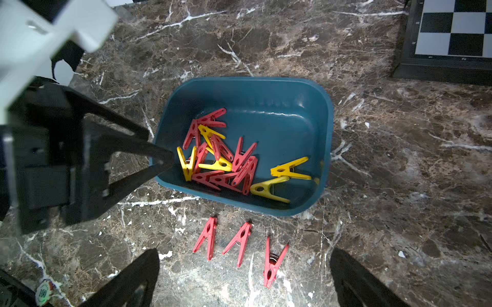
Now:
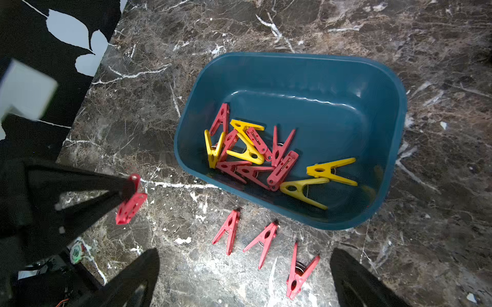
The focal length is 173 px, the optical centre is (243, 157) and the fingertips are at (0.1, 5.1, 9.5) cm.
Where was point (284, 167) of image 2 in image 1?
[251, 171]
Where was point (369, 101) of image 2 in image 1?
[312, 111]
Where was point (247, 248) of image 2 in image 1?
[225, 250]
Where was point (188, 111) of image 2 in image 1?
[161, 131]
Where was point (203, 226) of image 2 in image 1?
[183, 237]
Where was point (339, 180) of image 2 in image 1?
[297, 177]
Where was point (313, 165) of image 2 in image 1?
[276, 167]
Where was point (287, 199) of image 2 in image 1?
[258, 198]
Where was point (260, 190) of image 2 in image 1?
[234, 194]
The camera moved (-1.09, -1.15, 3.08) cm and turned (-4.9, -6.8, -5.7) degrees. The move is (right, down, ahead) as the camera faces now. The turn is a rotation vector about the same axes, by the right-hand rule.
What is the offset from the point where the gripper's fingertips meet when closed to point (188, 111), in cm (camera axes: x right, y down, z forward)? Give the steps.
Same point in image 1: (161, 131)
Lens distortion: small
Without the rotation = (161, 131) rotated by (4.9, 6.8, 5.7) degrees = (187, 110)
Parallax in x = 187 - 188 = -1 px, too small to triangulate
Depth: about 24.9 cm
Right of the camera: about -7.8 cm
Down from the camera: about -6.2 cm
From the fingertips = (right, down, depth) - fingertips = (-7.8, -6.2, 24.9) - (0.1, 5.1, 9.5) = (-7.9, -11.3, 15.4) cm
Is that point where the fingertips would close? no
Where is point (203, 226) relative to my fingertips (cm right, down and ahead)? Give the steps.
Same point in image 1: (183, 237)
Lens distortion: small
Without the rotation = (183, 237) rotated by (4.9, 6.8, 5.7) degrees = (200, 212)
Parallax in y = 212 - 226 = -14 px
Pixels from centre = 212 - 157 = 55 px
Depth = (focal length * move down - pixels from centre * move ahead) / parallax = (173 * (-1.15) - 55 * 3.08) / (-14) = (-198.95 - 169.4) / (-14) = -368.35 / (-14) = 26.3 cm
Right of the camera: about -6.1 cm
Down from the camera: about 9.7 cm
From the fingertips = (right, down, depth) - fingertips = (-6.1, 9.7, 26.3) - (0.1, 5.1, 9.5) = (-6.2, 4.6, 16.8) cm
Is that point where the fingertips would close? no
